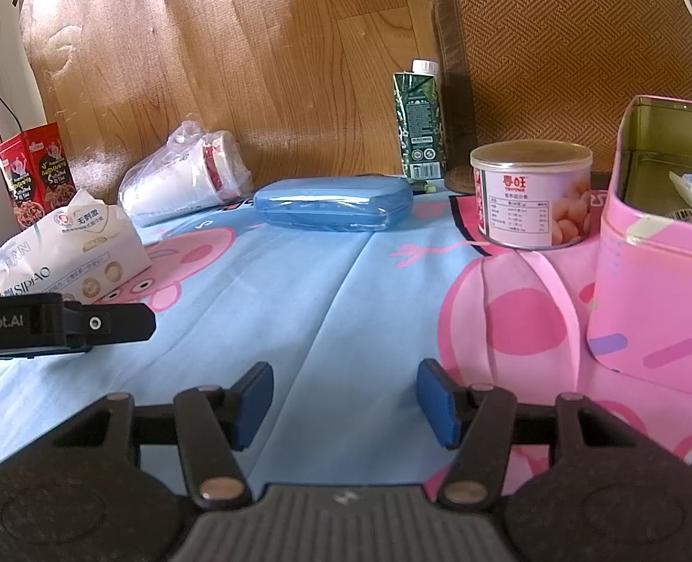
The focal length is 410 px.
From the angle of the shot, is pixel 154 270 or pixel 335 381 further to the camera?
pixel 154 270

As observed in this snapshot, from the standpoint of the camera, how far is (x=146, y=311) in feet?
0.600

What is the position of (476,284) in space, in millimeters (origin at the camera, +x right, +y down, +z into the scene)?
(72, 2, 219)

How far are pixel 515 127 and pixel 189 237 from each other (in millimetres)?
390

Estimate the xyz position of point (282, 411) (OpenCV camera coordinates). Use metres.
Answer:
(-0.028, 0.057, 0.172)

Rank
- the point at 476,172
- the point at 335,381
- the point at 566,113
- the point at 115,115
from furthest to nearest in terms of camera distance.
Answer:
the point at 115,115, the point at 566,113, the point at 476,172, the point at 335,381

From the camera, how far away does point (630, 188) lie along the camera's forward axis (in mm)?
265

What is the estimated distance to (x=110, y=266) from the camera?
0.324 metres

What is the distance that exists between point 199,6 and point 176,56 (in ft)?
0.283

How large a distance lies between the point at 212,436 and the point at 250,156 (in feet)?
1.804

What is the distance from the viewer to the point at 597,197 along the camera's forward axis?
29.0cm

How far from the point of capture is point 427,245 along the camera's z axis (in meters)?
0.283

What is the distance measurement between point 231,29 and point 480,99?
0.343 metres

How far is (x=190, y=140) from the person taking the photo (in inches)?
19.96

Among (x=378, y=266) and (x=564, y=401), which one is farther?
(x=378, y=266)

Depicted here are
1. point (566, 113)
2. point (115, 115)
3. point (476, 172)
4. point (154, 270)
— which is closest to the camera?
point (476, 172)

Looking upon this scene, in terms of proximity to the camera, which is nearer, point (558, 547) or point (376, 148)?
point (558, 547)

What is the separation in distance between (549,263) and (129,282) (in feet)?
1.108

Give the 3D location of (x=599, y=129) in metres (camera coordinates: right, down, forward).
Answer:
(0.303, -0.179, 0.401)

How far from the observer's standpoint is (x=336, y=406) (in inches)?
6.65

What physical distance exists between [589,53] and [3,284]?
2.068ft

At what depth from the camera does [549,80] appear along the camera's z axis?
396mm

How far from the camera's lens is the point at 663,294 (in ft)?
0.385
